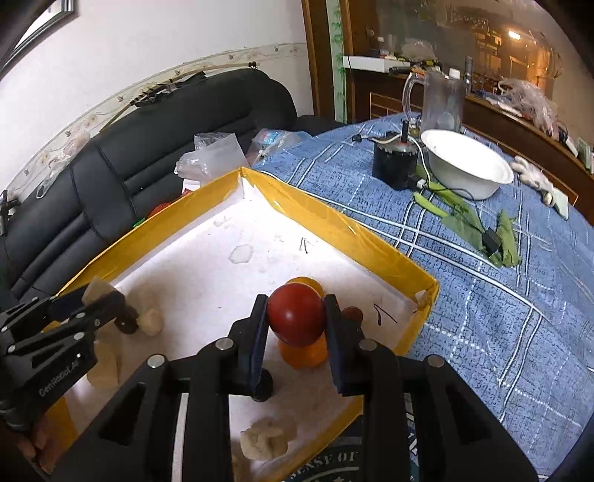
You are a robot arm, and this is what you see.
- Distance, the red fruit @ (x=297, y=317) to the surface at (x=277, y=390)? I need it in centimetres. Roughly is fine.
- 7 cm
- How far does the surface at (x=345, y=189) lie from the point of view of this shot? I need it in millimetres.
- 263 mm
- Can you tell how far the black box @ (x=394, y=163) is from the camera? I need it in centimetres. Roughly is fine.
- 24 cm
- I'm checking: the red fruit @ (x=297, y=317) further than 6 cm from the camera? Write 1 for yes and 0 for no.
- 1
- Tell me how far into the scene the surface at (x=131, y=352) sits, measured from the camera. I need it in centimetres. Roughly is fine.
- 14 cm
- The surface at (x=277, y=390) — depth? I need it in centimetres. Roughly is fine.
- 13 cm
